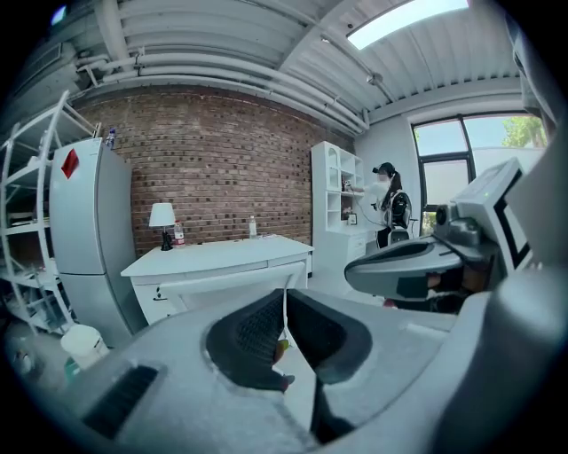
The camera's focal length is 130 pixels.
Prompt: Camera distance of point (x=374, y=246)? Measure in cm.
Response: Around 191.2 centimeters.

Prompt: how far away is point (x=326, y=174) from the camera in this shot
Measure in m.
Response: Around 1.564 meters.

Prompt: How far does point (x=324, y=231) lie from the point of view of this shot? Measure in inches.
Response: Around 65.7 inches.

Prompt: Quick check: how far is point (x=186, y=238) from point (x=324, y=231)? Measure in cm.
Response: Around 156.4 centimeters.

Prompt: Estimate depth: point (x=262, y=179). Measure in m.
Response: Around 1.492 meters.

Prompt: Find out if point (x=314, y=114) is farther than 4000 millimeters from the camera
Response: Nope.

